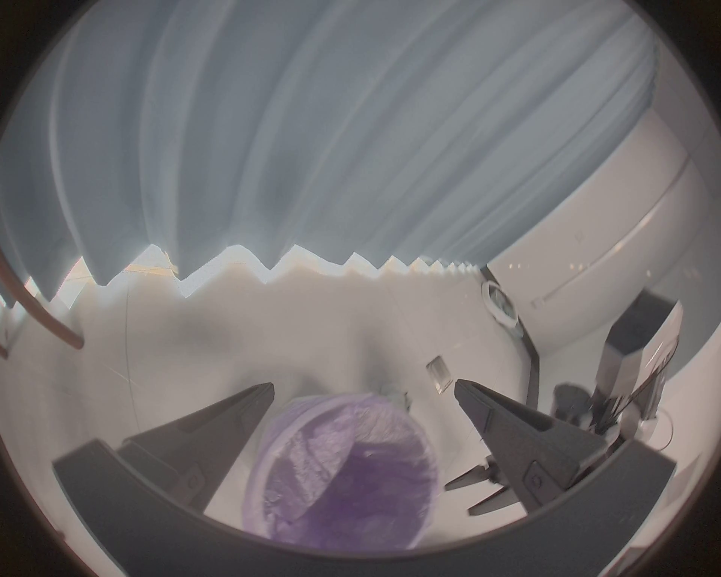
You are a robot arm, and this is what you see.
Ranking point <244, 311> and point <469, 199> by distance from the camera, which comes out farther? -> Between point <244, 311> and point <469, 199>, the greater distance from the camera belongs to point <469, 199>.
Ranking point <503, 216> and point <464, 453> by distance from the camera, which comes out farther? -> Between point <503, 216> and point <464, 453>, the greater distance from the camera belongs to point <503, 216>.
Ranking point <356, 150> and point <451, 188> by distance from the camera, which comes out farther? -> Between point <356, 150> and point <451, 188>, the greater distance from the camera belongs to point <451, 188>.
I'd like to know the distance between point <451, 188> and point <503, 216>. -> The distance from point <451, 188> to point <503, 216> is 545 mm.
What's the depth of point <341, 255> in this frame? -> The distance from the camera to point <341, 255> is 582 mm.
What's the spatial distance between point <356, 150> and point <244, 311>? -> Between point <356, 150> and point <244, 311>, the distance is 432 mm.
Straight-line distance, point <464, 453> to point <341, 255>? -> distance from point <464, 453> to point <341, 255> is roughly 777 mm
